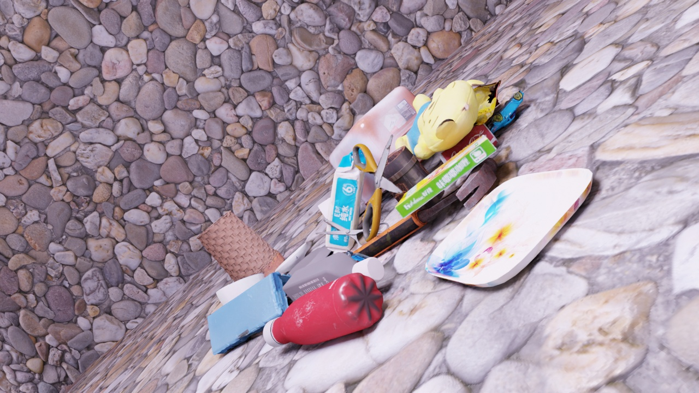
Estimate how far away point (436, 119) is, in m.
0.866
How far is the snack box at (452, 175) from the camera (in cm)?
78.6
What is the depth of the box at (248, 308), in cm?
104.1
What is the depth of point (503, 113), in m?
0.930
